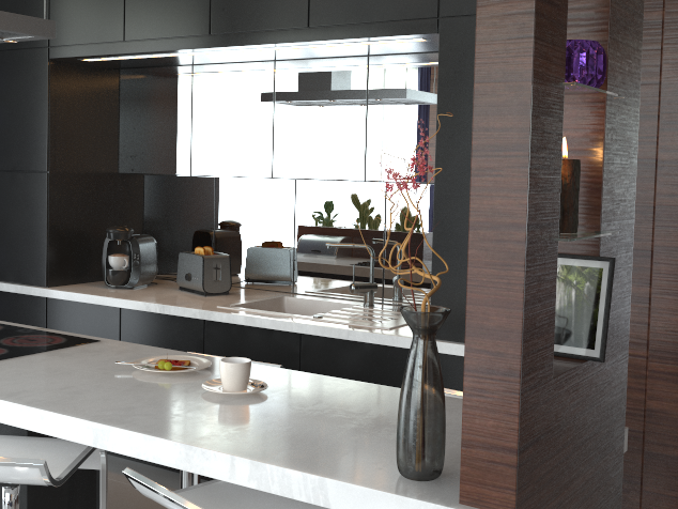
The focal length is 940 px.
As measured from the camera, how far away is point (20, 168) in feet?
15.1

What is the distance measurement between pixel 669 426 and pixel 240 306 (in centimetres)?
193

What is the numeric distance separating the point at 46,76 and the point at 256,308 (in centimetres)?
152

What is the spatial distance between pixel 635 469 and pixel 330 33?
1897 mm

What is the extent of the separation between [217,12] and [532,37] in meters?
2.49

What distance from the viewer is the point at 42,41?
447cm

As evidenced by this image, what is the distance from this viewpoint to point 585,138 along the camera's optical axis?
6.77 ft

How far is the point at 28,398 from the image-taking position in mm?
2429

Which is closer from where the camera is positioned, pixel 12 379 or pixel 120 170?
pixel 12 379

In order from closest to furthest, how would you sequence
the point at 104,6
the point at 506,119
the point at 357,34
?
the point at 506,119 < the point at 357,34 < the point at 104,6

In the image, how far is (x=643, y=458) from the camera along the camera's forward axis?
298 cm

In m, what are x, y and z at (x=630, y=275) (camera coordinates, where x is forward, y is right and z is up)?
(2.29, 0.69, -0.05)

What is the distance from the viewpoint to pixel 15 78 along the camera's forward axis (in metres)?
4.58

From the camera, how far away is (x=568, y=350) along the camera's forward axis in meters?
2.07

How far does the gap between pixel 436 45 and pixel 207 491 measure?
2183 millimetres

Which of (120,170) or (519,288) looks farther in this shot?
(120,170)

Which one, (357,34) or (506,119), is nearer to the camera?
(506,119)

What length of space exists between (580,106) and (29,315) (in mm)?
3343

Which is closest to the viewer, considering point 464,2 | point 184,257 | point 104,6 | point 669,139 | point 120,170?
point 669,139

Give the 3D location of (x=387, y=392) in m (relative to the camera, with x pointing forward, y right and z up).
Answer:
(2.63, 0.13, -0.38)

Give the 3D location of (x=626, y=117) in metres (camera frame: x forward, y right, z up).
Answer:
(2.17, 0.65, 0.31)

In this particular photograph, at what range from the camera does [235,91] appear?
176 inches

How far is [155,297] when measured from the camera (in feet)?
14.2
